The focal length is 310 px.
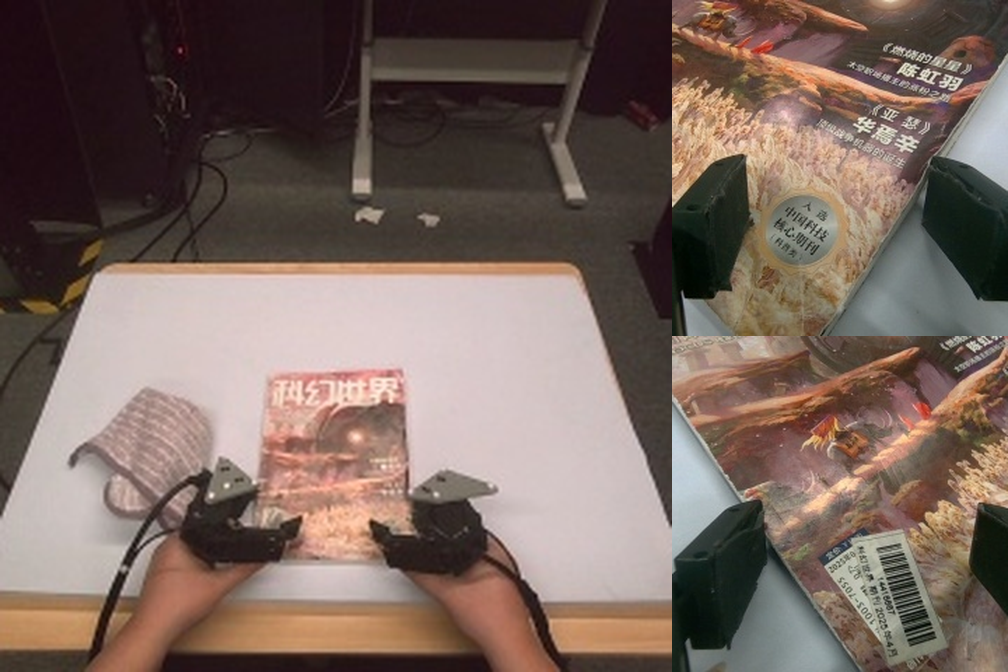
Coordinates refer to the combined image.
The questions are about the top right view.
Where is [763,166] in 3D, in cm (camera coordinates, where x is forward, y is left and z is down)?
(11.0, 2.8, -0.1)

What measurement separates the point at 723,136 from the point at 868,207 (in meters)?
0.064

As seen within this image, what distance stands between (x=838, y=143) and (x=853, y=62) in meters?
0.044

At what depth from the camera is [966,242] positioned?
0.076 metres

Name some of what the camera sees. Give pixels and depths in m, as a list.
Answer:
- round silver seal (802,230): 0.097 m

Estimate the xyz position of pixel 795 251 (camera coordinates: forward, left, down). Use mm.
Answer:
(93, 14, 26)

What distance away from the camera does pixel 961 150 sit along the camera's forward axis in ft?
0.401

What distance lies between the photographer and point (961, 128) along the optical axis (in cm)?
12.0

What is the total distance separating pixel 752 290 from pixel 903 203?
2.09 inches

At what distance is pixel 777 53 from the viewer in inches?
5.52

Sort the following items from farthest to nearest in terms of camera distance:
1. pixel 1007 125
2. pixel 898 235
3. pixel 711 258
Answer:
1. pixel 1007 125
2. pixel 898 235
3. pixel 711 258

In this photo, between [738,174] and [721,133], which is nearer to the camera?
[738,174]

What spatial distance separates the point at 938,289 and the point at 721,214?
0.070 m

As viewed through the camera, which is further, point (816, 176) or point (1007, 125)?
point (1007, 125)

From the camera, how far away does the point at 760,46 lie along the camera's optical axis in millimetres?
143

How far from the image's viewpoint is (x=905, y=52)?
0.135m

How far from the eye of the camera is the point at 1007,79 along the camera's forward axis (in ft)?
0.457

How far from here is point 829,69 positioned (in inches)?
5.24
